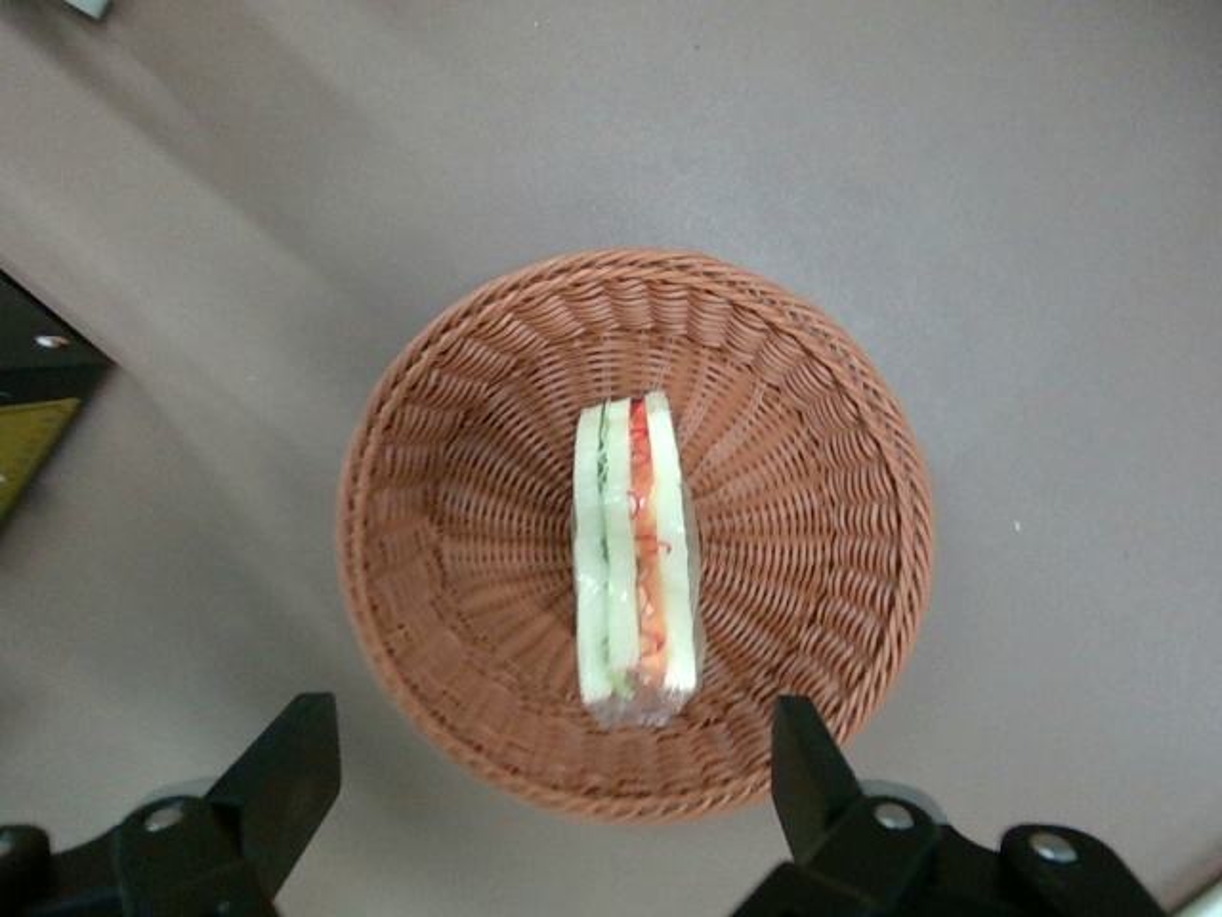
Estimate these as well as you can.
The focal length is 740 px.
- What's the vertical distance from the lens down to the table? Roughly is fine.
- It's 404 millimetres up.
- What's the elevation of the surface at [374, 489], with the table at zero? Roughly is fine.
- It's 47 millimetres up.
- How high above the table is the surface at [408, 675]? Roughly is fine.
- It's 49 millimetres up.
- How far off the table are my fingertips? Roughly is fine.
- I'd estimate 255 millimetres.
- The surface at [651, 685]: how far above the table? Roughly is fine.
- It's 128 millimetres up.
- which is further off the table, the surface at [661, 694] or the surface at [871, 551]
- It's the surface at [661, 694].
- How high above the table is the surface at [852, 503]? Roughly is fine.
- Its height is 23 millimetres.
